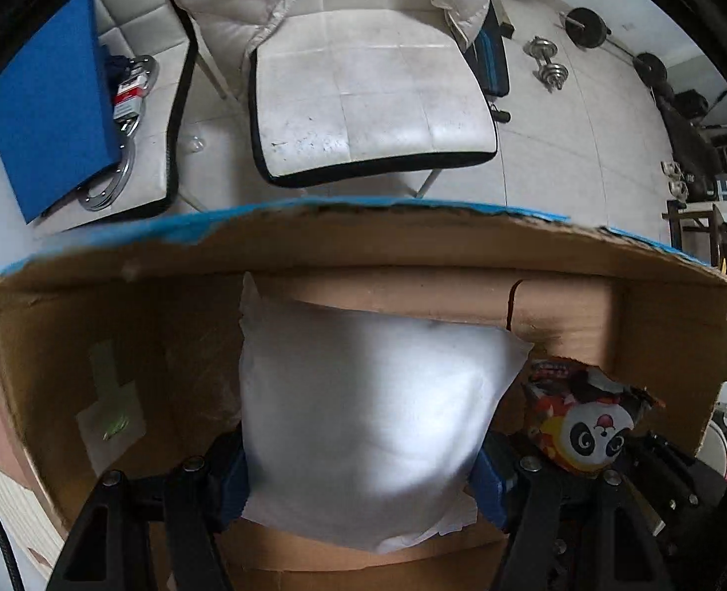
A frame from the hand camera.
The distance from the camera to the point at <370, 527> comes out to 3in.
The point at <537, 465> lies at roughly 3in from the camera.
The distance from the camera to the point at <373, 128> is 18in.
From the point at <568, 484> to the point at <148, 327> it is 8in.
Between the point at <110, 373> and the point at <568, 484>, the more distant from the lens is the point at <110, 373>.
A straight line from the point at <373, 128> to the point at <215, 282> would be 16in long.
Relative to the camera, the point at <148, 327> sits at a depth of 5in.
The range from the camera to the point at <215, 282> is 6in.
